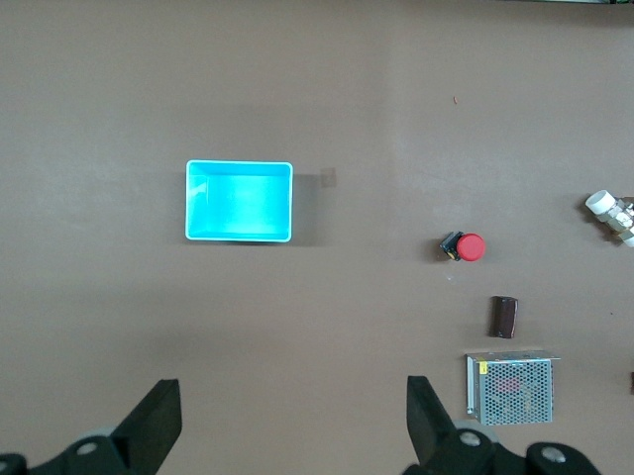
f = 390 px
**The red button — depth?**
Roughly 52.0 cm

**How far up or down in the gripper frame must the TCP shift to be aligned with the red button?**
Up by 2.4 cm

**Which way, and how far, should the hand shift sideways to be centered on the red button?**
Right by 21.6 cm

